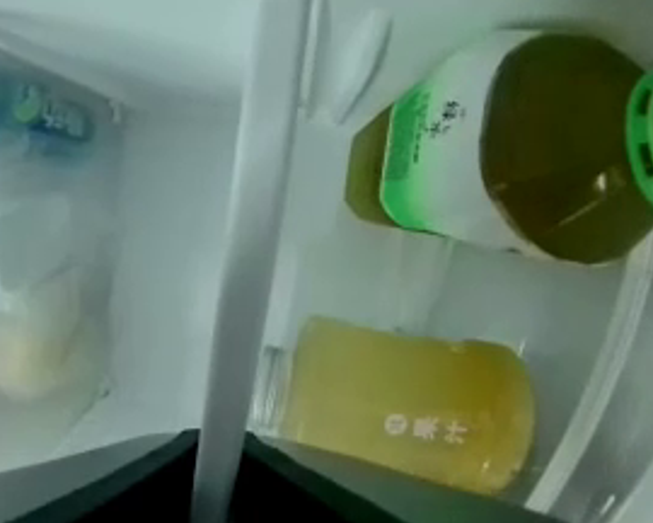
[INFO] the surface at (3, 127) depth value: 19.6 centimetres
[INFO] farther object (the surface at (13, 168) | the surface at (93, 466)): the surface at (13, 168)
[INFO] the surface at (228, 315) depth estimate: 7.4 centimetres
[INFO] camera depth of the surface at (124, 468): 7.1 centimetres
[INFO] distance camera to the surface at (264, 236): 7.3 centimetres
